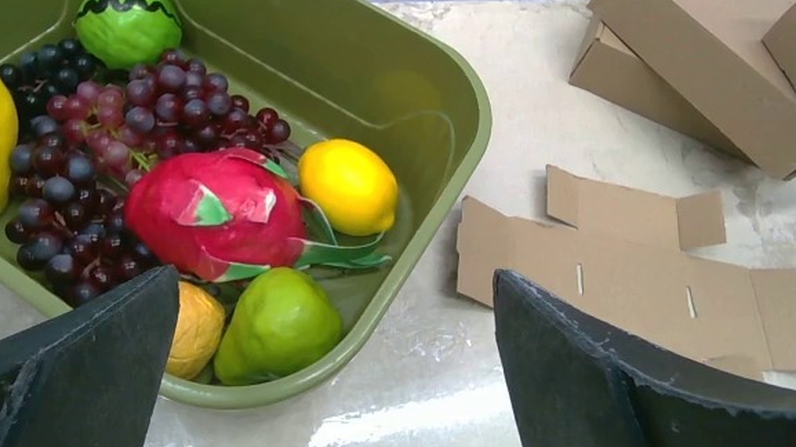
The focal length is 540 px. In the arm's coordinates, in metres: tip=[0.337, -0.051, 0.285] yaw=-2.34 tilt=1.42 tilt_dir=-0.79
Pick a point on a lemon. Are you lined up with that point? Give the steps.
Lemon: at (344, 175)
Going straight down, the gripper lands at: (312, 377)
Gap right in the image: about 0.020 m
Gap up in the image: about 0.166 m
Image right, in the arm's axes = (cos(yaw), sin(yaw)) = (cos(-2.34), sin(-2.34)) = (-0.696, -0.718)
Image up, in the arm's axes = (-sin(yaw), cos(yaw)) = (0.718, -0.696)
Move = gap right * image right + gap up * image up = 0.020 * (-0.696, -0.718) + 0.166 * (0.718, -0.696) = (0.105, -0.130) m
Target = tip + move = (0.337, -0.051) + (0.105, -0.130) = (0.442, -0.181) m
Distance to move = sqrt(0.105^2 + (-0.130)^2) = 0.167 m
Lined up (within 0.02 m)? 0.167 >= 0.02, so no
